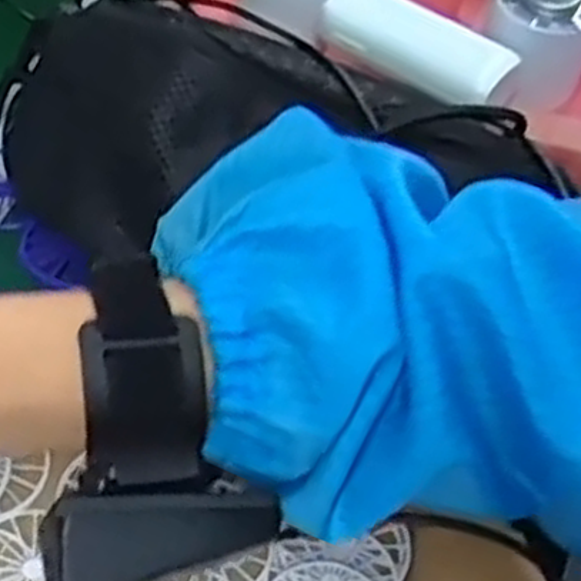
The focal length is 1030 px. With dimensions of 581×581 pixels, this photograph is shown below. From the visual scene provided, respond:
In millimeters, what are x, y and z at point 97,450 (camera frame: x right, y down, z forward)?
(-56, 47, 296)

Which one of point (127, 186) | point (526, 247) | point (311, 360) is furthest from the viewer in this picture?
point (127, 186)

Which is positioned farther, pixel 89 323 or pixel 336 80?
pixel 336 80

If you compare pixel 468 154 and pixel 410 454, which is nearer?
pixel 410 454

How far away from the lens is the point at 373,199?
0.303 m

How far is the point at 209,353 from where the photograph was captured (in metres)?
0.297

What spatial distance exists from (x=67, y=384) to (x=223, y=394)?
45 mm

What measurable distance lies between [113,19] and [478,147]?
0.561ft

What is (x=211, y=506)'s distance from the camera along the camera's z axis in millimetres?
308

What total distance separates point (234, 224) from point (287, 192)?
0.061 ft

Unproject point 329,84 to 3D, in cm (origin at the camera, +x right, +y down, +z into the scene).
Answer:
(1.6, -8.9, 46.6)

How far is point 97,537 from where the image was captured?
11.62 inches

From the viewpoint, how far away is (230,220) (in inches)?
12.38

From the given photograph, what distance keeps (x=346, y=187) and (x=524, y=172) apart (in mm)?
191

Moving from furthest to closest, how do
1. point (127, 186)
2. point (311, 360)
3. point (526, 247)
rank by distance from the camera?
point (127, 186)
point (526, 247)
point (311, 360)

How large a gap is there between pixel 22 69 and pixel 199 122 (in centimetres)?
13.4

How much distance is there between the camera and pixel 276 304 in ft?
0.962

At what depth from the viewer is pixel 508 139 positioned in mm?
465

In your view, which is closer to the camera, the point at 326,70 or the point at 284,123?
the point at 284,123

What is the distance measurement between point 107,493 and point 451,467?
0.101 meters

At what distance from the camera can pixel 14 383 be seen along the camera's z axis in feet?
0.928

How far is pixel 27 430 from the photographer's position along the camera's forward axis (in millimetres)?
291

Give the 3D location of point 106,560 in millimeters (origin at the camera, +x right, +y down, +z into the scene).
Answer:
(-54, 79, 295)
